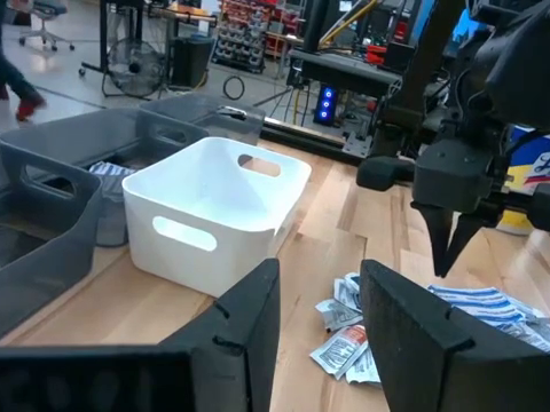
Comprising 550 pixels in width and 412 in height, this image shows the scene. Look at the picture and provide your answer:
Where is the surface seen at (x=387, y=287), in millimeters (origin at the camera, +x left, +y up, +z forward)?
(-26, -19, 84)

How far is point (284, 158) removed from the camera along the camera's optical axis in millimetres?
463

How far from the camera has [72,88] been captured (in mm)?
3177

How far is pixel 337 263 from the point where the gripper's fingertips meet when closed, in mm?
315

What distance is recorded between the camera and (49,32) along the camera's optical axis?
159.91 inches

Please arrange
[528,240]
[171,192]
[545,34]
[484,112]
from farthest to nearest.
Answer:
[528,240] → [171,192] → [484,112] → [545,34]

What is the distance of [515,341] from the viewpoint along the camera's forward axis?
60mm

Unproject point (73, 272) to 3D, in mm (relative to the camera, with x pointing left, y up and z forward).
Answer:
(162, -54, 302)

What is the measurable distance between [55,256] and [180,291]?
102 millimetres

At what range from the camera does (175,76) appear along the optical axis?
11.739 ft

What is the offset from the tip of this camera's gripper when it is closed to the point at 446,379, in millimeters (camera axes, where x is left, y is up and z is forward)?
(-14, -8, -50)

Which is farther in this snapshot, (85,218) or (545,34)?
(85,218)

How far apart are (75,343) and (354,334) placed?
0.214m

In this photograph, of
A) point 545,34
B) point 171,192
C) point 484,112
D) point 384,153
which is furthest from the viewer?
point 384,153

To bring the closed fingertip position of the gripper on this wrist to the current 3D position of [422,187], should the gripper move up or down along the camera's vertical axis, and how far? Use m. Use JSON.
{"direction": "up", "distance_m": 0.034}

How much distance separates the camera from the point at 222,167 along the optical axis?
46.8cm

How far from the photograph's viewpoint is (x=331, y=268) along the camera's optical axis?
16.03 inches

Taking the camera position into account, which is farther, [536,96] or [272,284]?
[536,96]

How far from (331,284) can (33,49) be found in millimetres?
4785

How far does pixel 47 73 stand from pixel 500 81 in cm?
399.4

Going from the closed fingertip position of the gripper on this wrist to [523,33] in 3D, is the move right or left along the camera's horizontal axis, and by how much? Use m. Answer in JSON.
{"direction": "right", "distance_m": 0.133}

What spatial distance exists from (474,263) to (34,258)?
48.0 cm

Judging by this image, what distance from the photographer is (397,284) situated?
3.38 inches

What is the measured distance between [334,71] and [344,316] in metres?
0.880

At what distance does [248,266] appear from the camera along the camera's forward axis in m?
0.310

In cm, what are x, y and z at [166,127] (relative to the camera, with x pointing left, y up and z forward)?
(15.1, 11.0, 52.6)
